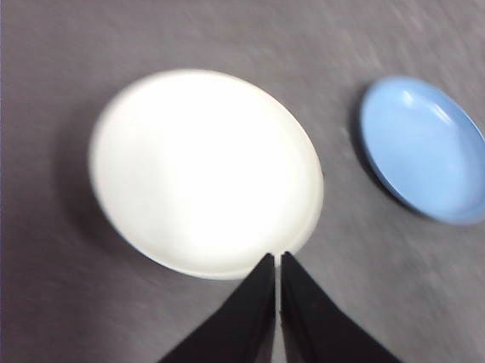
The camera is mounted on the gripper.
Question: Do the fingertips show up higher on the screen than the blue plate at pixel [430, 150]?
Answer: No.

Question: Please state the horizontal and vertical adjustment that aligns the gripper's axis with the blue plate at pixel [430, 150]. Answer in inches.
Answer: Move the gripper 7.6 in to the right and 3.1 in down.

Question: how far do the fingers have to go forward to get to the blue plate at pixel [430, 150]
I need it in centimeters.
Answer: Close to 37.1 cm.

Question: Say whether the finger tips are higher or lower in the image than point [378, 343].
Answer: In the image, the finger tips appear higher than point [378, 343].

